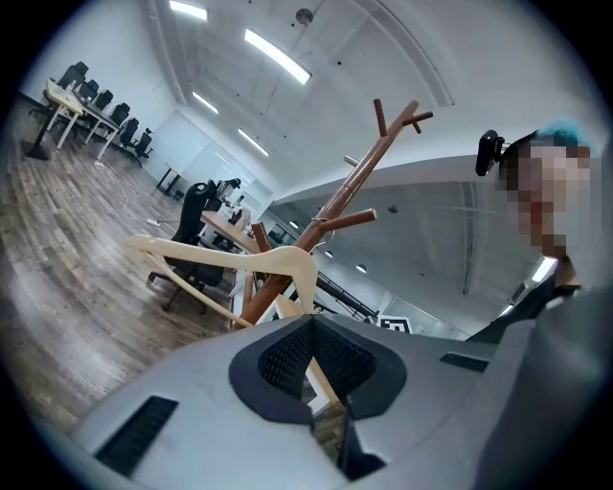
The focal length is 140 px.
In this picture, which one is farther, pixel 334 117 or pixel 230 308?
pixel 334 117

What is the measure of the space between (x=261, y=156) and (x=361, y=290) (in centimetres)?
681.7

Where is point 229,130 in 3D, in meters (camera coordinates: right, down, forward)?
(-2.857, -4.109, 4.017)

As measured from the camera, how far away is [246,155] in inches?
184.81

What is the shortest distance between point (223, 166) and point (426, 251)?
6.837 meters

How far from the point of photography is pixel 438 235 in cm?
265.9

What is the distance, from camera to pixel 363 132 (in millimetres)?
2147

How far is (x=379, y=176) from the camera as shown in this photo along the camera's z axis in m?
1.246

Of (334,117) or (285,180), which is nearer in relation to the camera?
(334,117)

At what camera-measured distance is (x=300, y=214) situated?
21.429ft

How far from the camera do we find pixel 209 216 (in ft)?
5.401

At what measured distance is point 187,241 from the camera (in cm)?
105.3

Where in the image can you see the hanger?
[239, 257]

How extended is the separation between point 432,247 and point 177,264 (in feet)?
15.515

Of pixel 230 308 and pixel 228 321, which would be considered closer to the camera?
pixel 228 321

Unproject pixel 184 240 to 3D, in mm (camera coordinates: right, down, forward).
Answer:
(-1040, -34, 992)

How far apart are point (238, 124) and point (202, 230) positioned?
176.97 inches

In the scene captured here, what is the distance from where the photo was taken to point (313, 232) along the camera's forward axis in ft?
0.796
